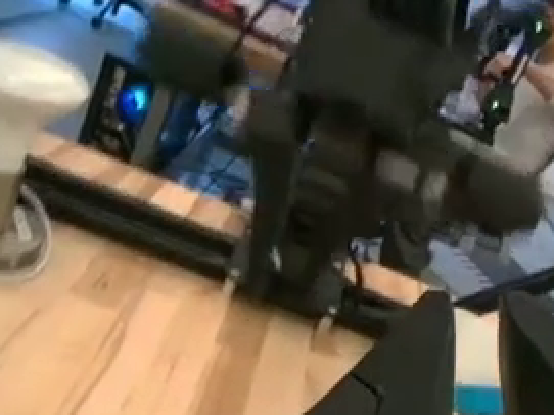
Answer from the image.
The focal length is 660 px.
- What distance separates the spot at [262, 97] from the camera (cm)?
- Roughly 28.4 cm from the viewpoint.
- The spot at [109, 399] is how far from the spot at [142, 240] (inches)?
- Just about 9.0 in.
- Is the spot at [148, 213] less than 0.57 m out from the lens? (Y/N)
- N
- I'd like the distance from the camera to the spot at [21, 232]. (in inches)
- Roughly 25.6 in.
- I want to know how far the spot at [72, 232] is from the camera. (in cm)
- Somewhere near 71.0 cm.
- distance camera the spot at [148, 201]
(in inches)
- Approximately 31.9 in.
